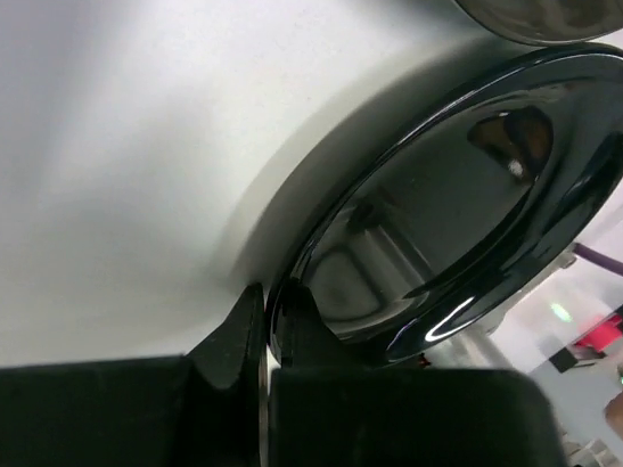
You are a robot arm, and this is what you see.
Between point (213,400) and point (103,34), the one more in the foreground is point (213,400).
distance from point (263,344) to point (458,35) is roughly 86 mm
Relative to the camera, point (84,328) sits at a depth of 120 mm.
